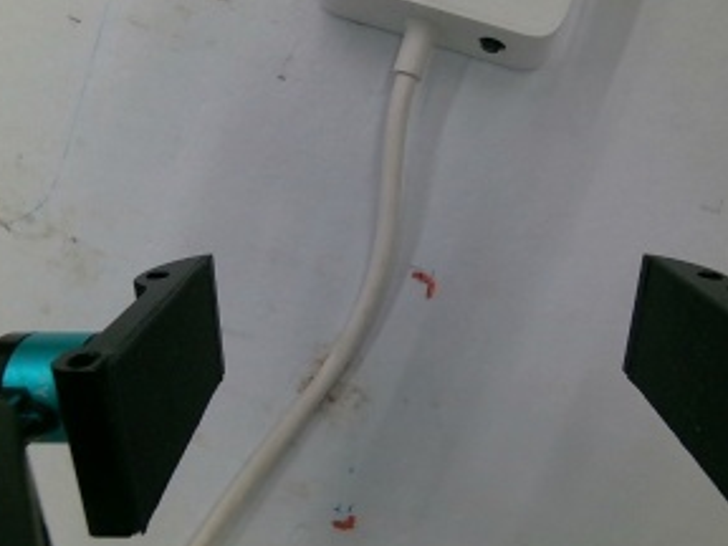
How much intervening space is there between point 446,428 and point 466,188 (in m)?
0.09

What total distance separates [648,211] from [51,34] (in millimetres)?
236

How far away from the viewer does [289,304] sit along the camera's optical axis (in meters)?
0.21

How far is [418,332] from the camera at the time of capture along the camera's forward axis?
201 millimetres

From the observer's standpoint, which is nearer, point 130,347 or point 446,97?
point 130,347

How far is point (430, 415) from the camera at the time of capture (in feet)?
0.66

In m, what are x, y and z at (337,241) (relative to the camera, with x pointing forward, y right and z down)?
(0.205, -0.010, -0.012)

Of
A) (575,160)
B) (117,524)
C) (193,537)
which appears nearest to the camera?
(117,524)

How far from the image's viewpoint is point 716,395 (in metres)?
0.08

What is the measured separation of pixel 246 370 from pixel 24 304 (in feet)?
0.32

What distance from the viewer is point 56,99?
22.0 cm

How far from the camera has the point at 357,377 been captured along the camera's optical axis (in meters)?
0.20

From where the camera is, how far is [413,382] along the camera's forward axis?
0.20 metres

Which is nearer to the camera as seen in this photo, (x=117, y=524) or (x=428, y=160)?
(x=117, y=524)

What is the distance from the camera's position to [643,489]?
191 mm

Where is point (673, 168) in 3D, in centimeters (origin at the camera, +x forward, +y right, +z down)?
(18.7, 10.7, -3.6)

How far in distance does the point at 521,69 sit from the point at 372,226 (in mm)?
76
